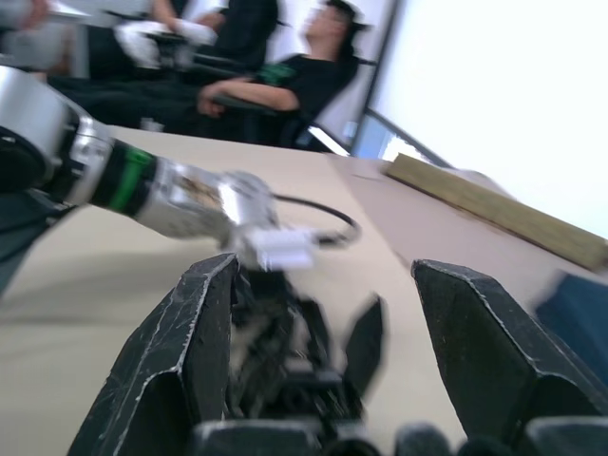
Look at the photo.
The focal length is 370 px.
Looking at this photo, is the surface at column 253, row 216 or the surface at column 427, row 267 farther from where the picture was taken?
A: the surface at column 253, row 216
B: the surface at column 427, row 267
A
